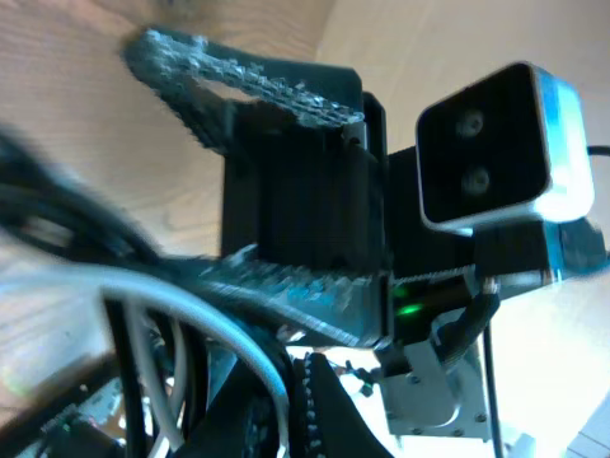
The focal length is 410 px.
the surface at (x=75, y=345)/the surface at (x=433, y=398) closer to camera - The surface at (x=433, y=398).
the surface at (x=292, y=197) camera depth - 16 centimeters.
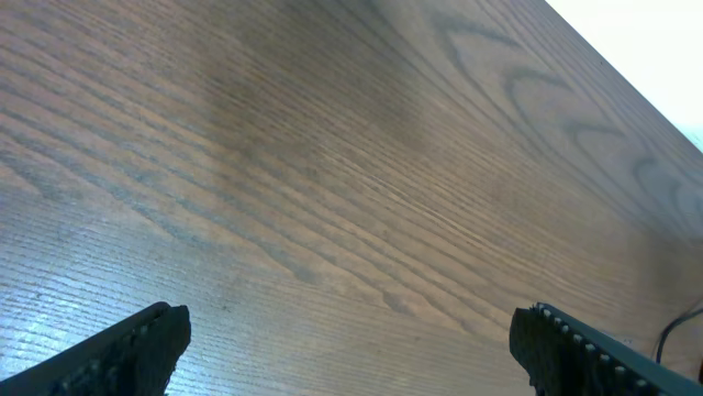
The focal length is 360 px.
the surface at (x=360, y=371)/the surface at (x=536, y=54) closer to camera - The surface at (x=360, y=371).
the surface at (x=260, y=317) camera depth - 26 centimeters.
